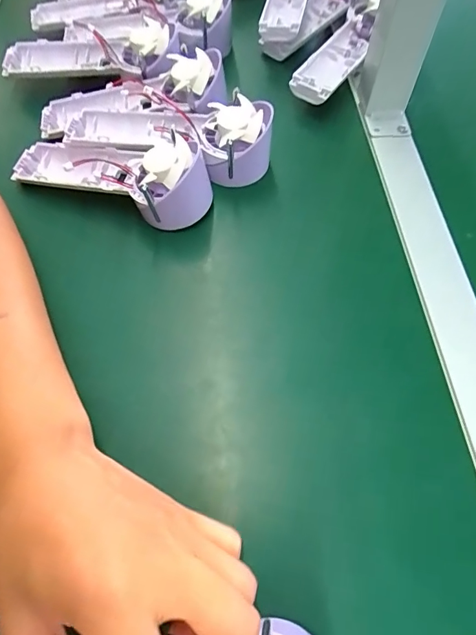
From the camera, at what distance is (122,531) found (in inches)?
7.29

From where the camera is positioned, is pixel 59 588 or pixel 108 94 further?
pixel 108 94

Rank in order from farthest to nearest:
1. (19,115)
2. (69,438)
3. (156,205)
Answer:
1. (19,115)
2. (156,205)
3. (69,438)

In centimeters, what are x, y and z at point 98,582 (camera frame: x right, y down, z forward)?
(-5.5, 10.5, 16.7)

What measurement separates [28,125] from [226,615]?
82.9 cm

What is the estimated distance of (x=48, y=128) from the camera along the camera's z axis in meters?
0.390

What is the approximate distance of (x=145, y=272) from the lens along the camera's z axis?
0.360 metres

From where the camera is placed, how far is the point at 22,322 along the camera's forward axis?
10.09 inches

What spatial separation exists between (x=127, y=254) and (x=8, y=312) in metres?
0.122

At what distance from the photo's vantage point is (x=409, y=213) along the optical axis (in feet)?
1.360

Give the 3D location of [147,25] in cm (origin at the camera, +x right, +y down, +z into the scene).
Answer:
(-8.8, -28.6, 41.3)

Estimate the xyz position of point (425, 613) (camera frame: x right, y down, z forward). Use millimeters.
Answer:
(175, 277, 395)

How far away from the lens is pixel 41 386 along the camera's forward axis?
0.778ft

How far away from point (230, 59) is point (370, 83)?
17.3 cm

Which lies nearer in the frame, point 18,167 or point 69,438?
point 69,438

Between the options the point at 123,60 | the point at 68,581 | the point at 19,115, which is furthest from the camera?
the point at 19,115

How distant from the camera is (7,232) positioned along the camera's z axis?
288mm

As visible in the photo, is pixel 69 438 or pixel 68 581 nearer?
pixel 68 581

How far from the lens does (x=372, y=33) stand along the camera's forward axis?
426 millimetres

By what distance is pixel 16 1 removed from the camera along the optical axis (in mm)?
643

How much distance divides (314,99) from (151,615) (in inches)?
16.43

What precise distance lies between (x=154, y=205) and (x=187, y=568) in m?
0.241

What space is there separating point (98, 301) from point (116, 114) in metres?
0.167
